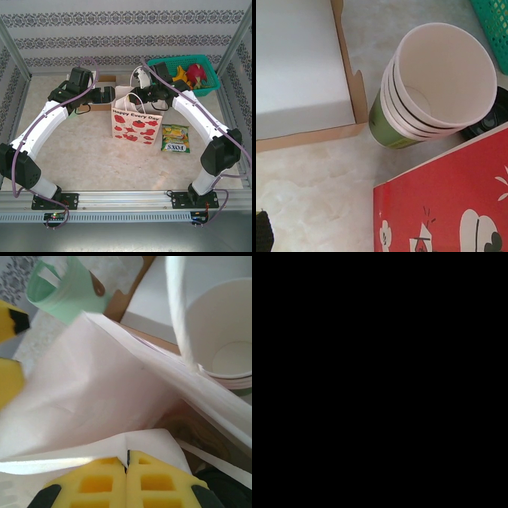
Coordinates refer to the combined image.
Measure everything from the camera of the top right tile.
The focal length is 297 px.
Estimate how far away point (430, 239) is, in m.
0.196
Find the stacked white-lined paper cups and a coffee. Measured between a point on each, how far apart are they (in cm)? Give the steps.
Stacked white-lined paper cups: pixel (438, 81), depth ~ 30.5 cm
Coffee: pixel (502, 108), depth ~ 40.9 cm
Offset in the image plane ~ 10.0 cm
Depth offset = 40.9 - 30.5 = 10.4 cm
Straight-line distance = sqrt(offset in the image plane**2 + depth offset**2) = sqrt(10.0**2 + 10.4**2) = 14.4 cm
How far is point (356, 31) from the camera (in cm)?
39.1
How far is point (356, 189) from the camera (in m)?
0.333
